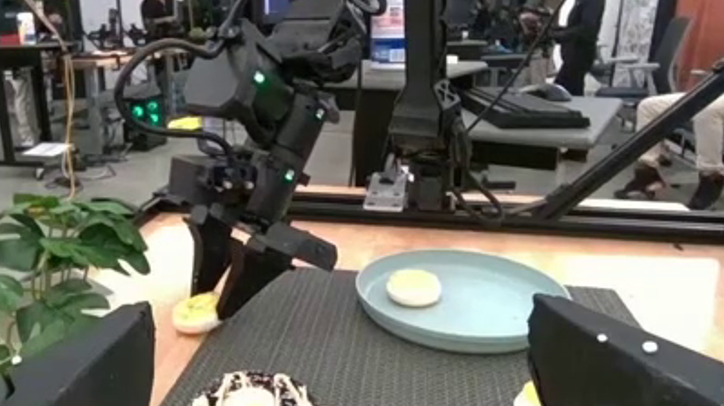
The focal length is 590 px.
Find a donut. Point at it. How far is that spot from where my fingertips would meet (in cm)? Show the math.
Where the fingertips would meet: pixel (337, 314), depth: about 11.0 cm
Donut: pixel (196, 314), depth: about 50.9 cm
Forward = object depth - fingertip depth = 50.9 - 11.0 = 39.9 cm
Right of the fingertips: about -8.4 cm
Down from the fingertips: about 7.0 cm
Straight-line distance = sqrt(forward^2 + right^2 + down^2) = sqrt(39.9^2 + (-8.4)^2 + 7.0^2) = 41.4 cm
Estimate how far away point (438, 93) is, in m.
0.681
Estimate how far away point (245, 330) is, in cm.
50.6
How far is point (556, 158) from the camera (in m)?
1.027
